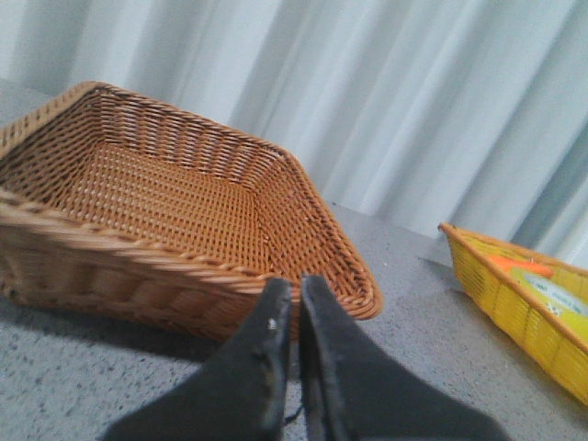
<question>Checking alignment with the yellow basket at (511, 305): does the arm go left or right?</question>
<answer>right</answer>
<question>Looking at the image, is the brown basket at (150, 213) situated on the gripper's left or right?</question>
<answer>left</answer>
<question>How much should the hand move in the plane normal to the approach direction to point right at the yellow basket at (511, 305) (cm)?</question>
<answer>right by 22.0, down by 18.4</answer>
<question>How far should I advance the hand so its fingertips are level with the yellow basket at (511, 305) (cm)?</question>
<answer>28.9</answer>
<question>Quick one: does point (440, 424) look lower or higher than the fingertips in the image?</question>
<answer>lower</answer>
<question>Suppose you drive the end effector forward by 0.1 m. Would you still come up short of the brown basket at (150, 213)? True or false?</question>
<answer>true</answer>
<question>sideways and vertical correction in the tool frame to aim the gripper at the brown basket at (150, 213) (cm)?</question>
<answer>left by 11.4, down by 6.7</answer>
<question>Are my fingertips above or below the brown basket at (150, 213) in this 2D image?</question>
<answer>below</answer>
